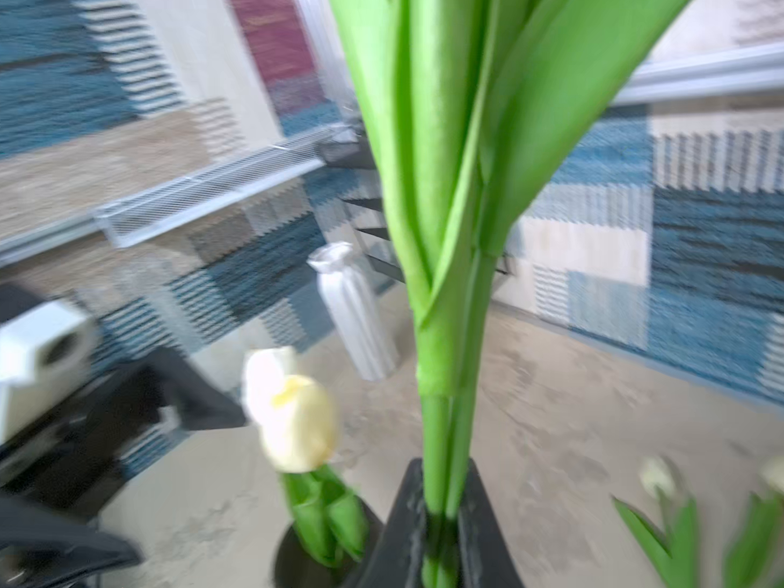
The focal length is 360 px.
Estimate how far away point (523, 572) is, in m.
0.38
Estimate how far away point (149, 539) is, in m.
0.53
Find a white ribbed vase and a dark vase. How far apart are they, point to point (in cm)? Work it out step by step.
White ribbed vase: at (348, 296), depth ≈ 59.1 cm
Dark vase: at (302, 580), depth ≈ 25.2 cm
Offset in the image plane ≈ 17.5 cm
Depth offset = 59.1 - 25.2 = 33.9 cm
Total distance = √(offset in the image plane² + depth offset²) = √(17.5² + 33.9²) = 38.2 cm
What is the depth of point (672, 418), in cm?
47.5
